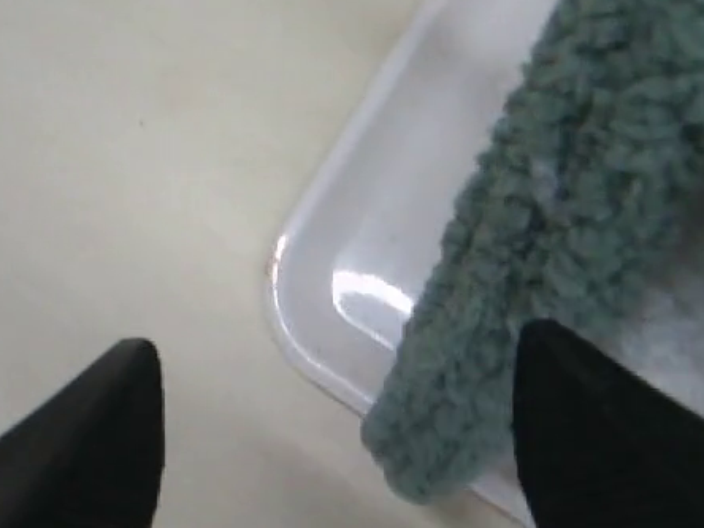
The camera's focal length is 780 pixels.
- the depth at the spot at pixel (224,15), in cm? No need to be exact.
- The spot at pixel (224,15) sits about 26 centimeters away.
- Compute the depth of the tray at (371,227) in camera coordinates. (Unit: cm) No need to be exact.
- Looks like 24 centimeters.
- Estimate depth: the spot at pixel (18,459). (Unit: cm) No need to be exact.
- About 8 centimeters from the camera.
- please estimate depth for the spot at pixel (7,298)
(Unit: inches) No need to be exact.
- Maybe 10 inches.
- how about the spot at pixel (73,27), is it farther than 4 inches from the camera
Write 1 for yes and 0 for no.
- 1
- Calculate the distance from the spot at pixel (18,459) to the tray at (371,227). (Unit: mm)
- I get 172 millimeters.
